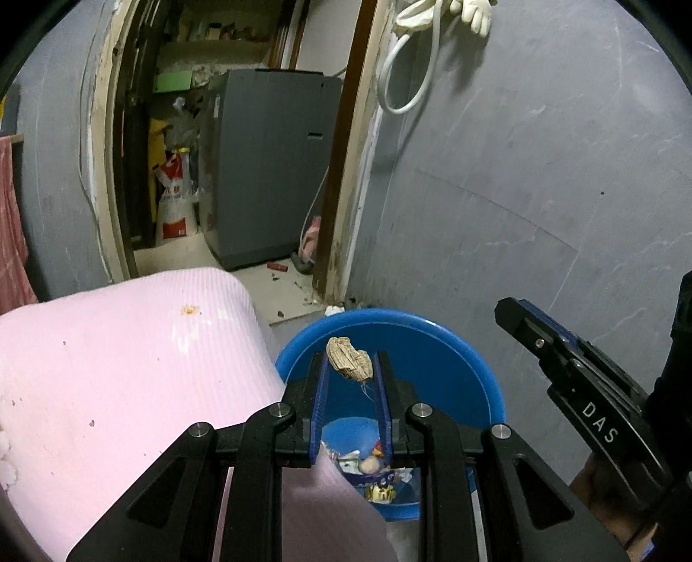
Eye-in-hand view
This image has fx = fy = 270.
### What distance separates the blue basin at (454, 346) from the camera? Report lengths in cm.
33.8 centimeters

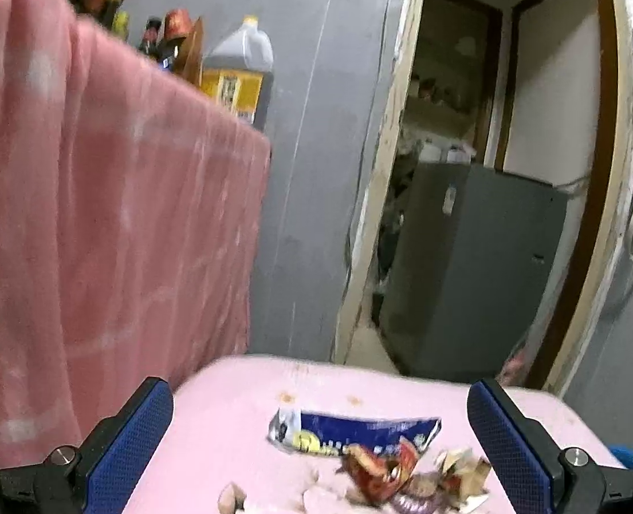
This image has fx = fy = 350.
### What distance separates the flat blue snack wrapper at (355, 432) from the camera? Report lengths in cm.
26.0 centimeters

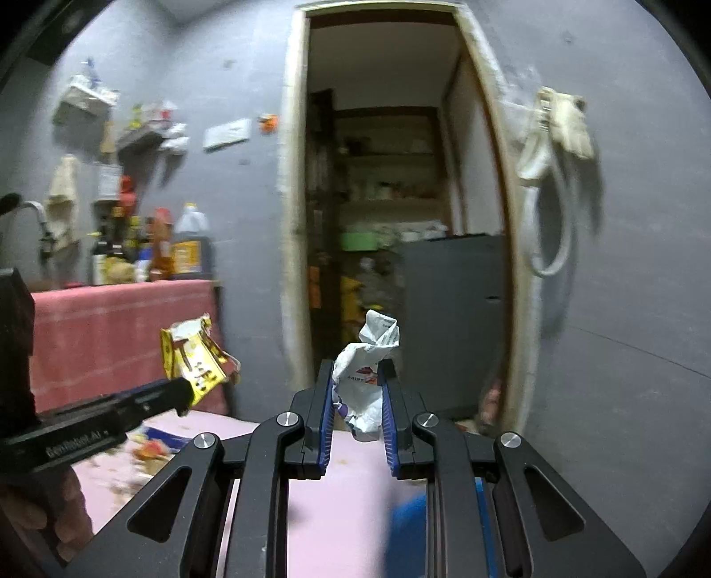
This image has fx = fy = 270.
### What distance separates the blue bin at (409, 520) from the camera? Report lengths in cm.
28.2 centimeters

